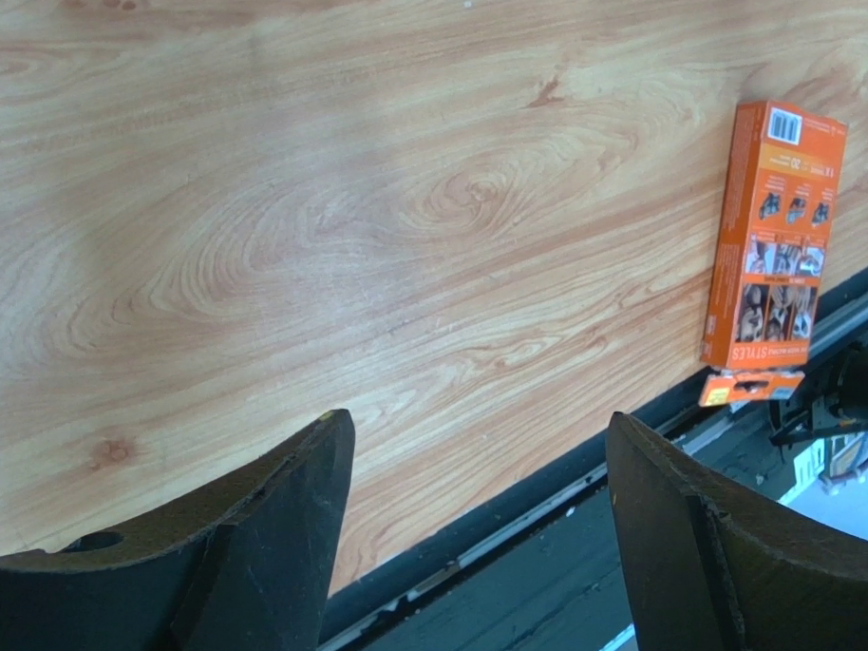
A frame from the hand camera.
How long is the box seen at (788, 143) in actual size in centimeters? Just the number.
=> 20.4
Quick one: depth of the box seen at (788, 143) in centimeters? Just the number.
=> 40.1
